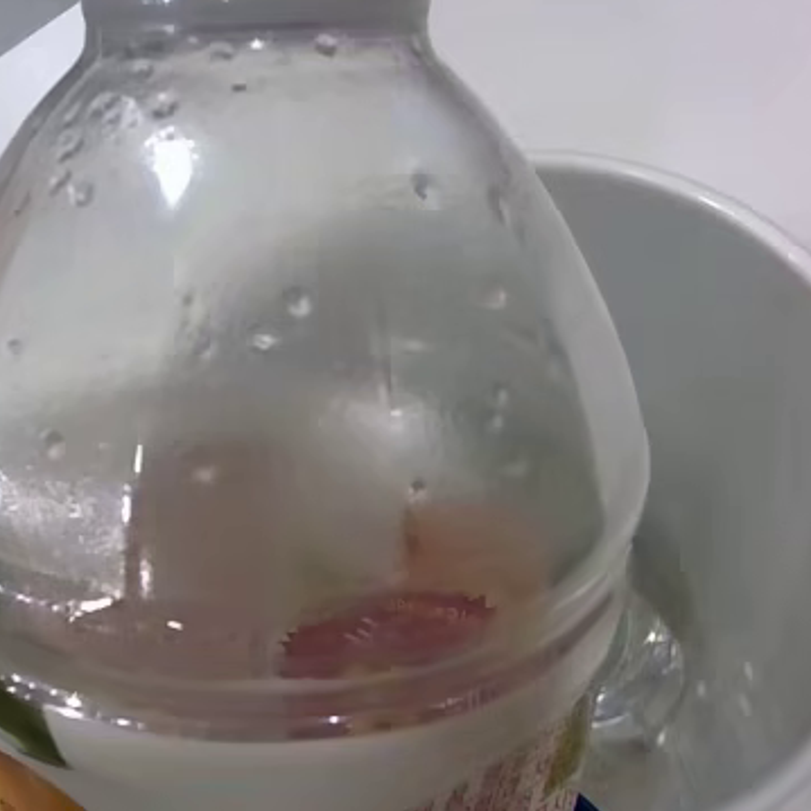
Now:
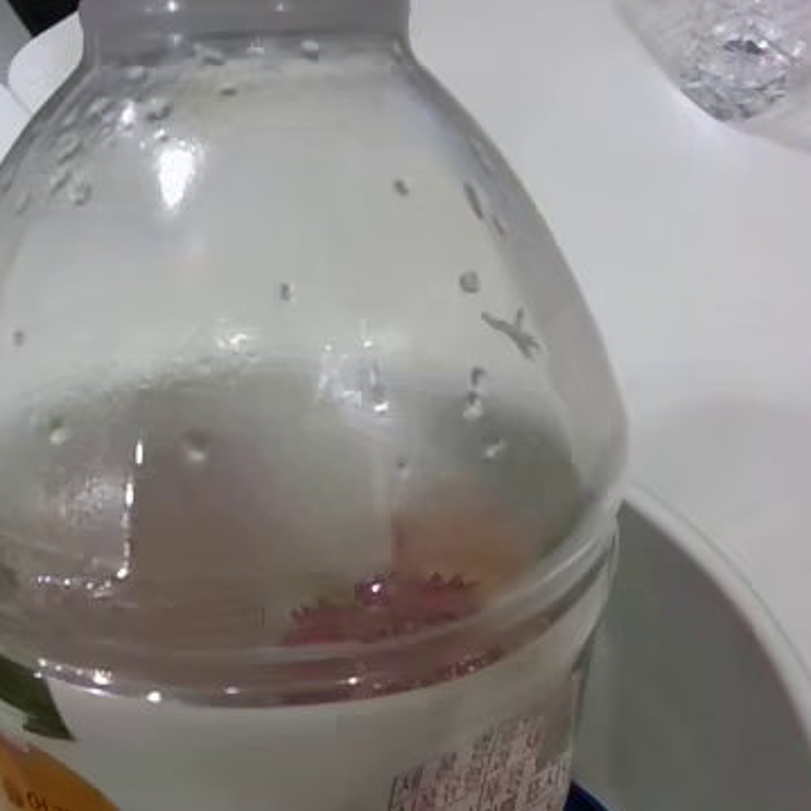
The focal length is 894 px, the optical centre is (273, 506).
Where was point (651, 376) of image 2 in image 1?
[790, 214]
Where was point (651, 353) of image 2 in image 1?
[791, 192]
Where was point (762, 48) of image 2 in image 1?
out of view
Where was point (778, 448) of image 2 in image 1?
out of view
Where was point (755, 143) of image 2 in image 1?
out of view
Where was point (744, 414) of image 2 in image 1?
out of view
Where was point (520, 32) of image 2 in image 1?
out of view
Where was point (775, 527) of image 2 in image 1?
out of view
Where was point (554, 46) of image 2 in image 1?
out of view
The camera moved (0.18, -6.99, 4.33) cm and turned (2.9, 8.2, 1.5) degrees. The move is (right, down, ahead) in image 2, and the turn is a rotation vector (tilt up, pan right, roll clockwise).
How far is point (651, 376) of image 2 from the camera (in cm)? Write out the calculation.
Match in image 1: (790, 214)
Lens distortion: too large to triangulate
Depth ~ 48.1 cm
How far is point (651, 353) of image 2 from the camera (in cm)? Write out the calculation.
Match in image 1: (791, 192)
Lens distortion: too large to triangulate
Depth ~ 48.7 cm
